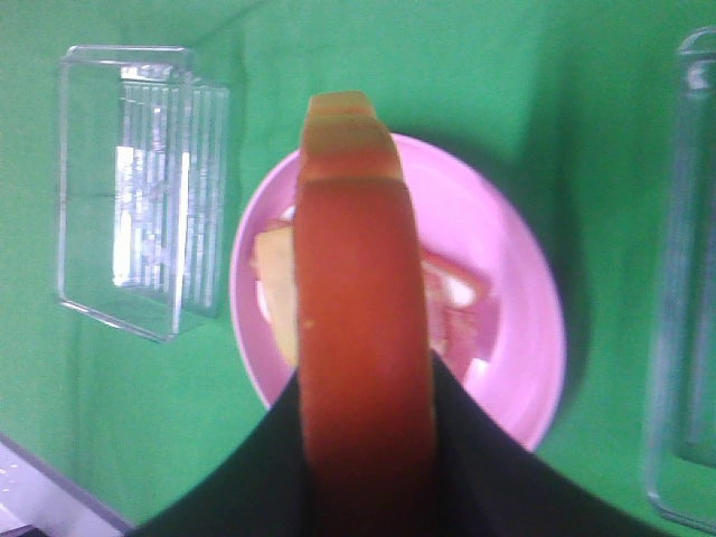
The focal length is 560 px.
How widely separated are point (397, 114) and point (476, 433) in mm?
280

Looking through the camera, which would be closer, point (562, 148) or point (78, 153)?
point (562, 148)

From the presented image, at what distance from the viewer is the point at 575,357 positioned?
29.6cm

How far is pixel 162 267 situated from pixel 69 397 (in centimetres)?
18.9

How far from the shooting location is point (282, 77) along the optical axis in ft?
1.260

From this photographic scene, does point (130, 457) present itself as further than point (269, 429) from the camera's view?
Yes

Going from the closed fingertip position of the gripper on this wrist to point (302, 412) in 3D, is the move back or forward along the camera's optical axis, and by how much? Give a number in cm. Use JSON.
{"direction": "back", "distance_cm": 4.3}

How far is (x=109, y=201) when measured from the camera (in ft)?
1.584

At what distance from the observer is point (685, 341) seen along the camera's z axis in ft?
0.882

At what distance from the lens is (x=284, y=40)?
0.381 meters

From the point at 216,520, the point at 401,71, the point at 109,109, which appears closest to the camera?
the point at 216,520

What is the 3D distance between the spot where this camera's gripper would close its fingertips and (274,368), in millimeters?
261

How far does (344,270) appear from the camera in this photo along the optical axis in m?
0.077

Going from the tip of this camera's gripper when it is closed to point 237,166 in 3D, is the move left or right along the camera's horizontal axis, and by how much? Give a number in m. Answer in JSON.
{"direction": "left", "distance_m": 0.088}

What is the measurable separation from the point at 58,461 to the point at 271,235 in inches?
14.87

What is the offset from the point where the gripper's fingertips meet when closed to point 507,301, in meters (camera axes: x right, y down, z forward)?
(0.082, -0.002, 0.186)

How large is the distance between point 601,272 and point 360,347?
0.246 m

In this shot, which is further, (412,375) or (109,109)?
(109,109)

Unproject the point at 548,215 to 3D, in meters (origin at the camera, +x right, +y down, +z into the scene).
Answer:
(0.102, -0.017, 0.300)

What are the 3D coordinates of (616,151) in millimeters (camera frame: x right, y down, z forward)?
(130, -48, 282)

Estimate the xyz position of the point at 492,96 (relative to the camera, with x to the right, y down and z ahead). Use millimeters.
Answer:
(75, -84, 312)

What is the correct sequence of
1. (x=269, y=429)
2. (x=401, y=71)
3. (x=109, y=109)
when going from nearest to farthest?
(x=269, y=429)
(x=401, y=71)
(x=109, y=109)

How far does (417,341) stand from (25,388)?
617mm

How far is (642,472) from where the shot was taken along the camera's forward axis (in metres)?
0.282

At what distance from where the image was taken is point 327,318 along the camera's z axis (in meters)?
0.076

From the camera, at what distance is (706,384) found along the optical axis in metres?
0.266

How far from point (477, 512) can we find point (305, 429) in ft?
0.081
